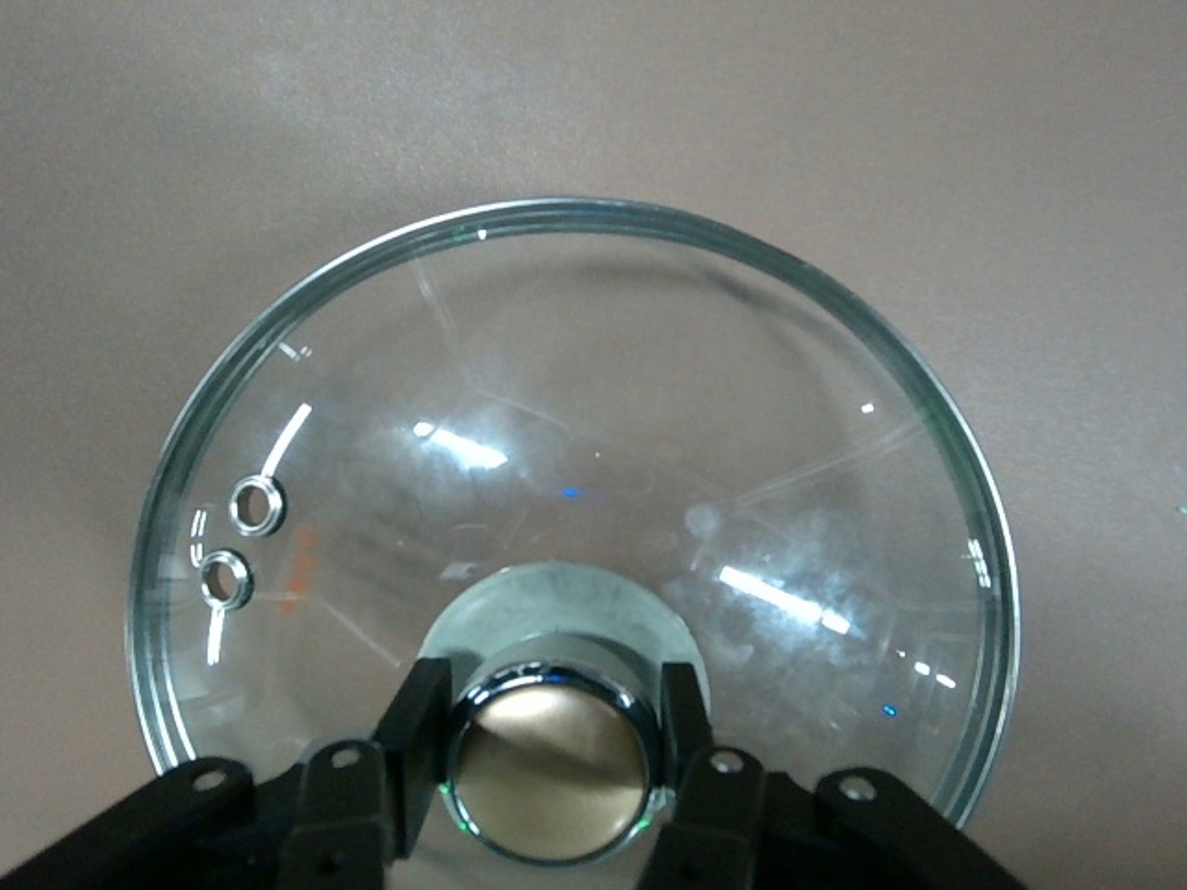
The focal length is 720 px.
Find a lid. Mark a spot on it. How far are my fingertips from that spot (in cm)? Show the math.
Where the fingertips would meet: pixel (554, 724), depth ≈ 16.4 cm
Lid: pixel (620, 388), depth ≈ 20.2 cm
Ahead = object depth − fingertip depth = 20.2 − 16.4 = 3.8 cm
Right of the fingertips ≈ 1.6 cm
Down from the fingertips ≈ -8.0 cm
Distance = √(ahead² + right² + down²) = √(3.8² + 1.6² + (-8.0)²) = 9.0 cm
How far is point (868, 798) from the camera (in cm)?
10.5
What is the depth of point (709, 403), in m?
0.203
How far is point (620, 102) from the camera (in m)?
0.218
